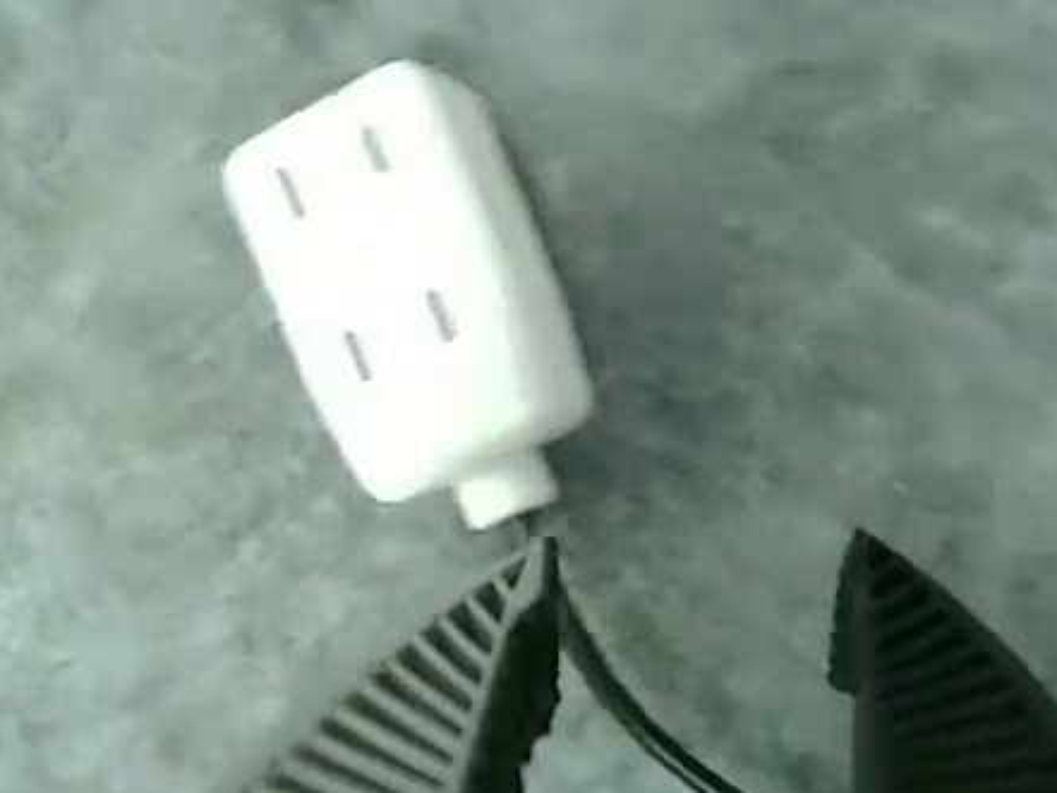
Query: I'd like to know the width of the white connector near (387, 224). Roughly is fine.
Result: 0.03m
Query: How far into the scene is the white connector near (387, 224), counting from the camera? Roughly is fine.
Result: 0.13m
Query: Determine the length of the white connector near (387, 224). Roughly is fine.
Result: 0.06m
